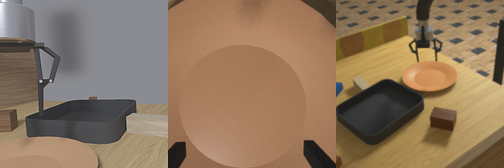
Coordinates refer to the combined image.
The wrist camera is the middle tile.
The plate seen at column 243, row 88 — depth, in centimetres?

Maybe 20.0 cm.

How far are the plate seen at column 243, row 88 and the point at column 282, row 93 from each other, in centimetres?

Estimated: 4.6 cm.

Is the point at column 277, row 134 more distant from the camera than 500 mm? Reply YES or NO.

NO

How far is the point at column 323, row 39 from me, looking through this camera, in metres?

Its depth is about 0.178 m.

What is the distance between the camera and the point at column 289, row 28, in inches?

About 7.1 in from the camera.

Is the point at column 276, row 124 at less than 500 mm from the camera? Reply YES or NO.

YES

